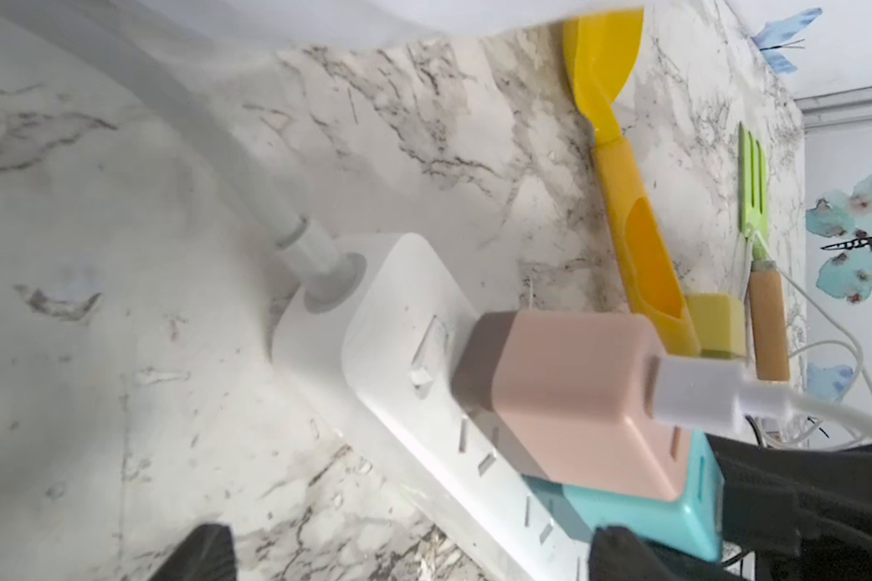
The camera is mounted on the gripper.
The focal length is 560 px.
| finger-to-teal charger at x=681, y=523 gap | 8 cm |
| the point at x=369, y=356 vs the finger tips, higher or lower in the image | higher |
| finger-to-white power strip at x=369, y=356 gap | 4 cm |
